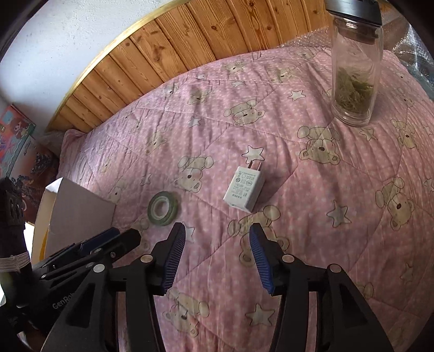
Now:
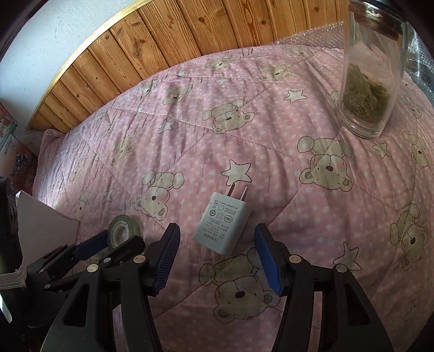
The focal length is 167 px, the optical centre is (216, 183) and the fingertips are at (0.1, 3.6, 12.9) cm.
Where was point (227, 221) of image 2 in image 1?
[248, 185]
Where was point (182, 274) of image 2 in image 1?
[214, 230]
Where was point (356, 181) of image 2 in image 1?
[343, 157]
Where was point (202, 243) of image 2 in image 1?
[230, 202]
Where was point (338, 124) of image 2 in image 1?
[331, 116]
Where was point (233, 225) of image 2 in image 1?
[252, 187]
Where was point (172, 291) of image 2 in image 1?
[205, 246]
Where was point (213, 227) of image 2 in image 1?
[238, 189]
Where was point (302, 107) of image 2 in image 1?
[302, 104]
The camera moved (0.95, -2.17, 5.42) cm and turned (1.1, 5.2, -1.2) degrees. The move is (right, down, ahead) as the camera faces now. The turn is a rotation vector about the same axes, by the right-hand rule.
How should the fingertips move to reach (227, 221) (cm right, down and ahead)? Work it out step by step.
Match in image 1: (248, 185)
Lens distortion: small
Corrected for the turn = (248, 185) rotated by (-1.1, -5.2, 1.2) degrees = (232, 189)
Disparity in y = 189 − 221 = -32 px
Pixels from centre = 189 − 183 = 6 px
Depth = (focal length × move down − pixels from centre × move ahead) ÷ disparity = (167 × (-2.17) − 6 × 5.42) ÷ (-32) = (-362.39 − 32.52) ÷ (-32) = -394.91 ÷ (-32) = 12.3 cm
Right of the camera = (x − centre x) × depth ÷ focal length = (227 − 216) × 12.3 ÷ 167 = 0.8 cm
Down from the camera = (y − centre y) × depth ÷ focal length = (221 − 183) × 12.3 ÷ 167 = 2.8 cm
Offset = (right, down, depth) − fingertips = (0.8, 2.8, 12.3) − (0.1, 3.6, 12.9) = (0.7, -0.8, -0.6) cm
Between the fingers? yes
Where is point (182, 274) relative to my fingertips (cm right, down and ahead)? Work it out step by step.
Match in image 1: (214, 230)
Lens distortion: too large to triangulate
Depth ≈ 12.4 cm
Right of the camera ≈ -2.9 cm
Down from the camera ≈ 7.7 cm
Offset = (right, down, depth) − fingertips = (-2.9, 7.7, 12.4) − (0.1, 3.6, 12.9) = (-3.0, 4.1, -0.5) cm
Between the fingers? no
